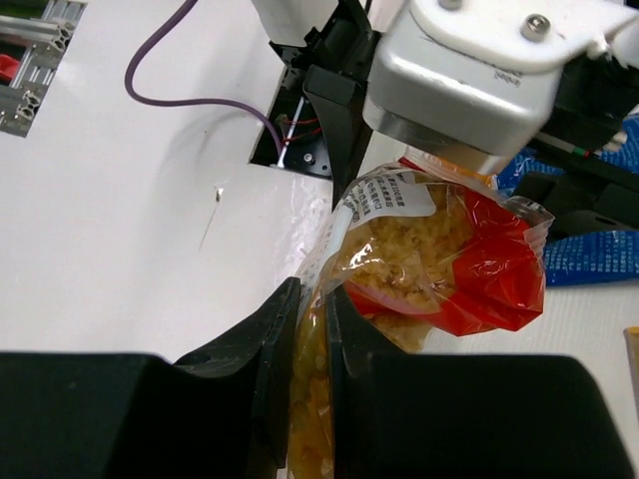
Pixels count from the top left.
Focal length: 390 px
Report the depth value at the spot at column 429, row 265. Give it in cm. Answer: 14.5
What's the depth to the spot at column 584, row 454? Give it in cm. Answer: 2.9
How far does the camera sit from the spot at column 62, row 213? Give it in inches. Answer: 21.4
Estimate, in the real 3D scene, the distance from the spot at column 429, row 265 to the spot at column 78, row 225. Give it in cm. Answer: 54.2
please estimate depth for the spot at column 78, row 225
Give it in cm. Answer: 53.1
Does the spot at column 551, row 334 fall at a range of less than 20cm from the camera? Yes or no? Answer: no
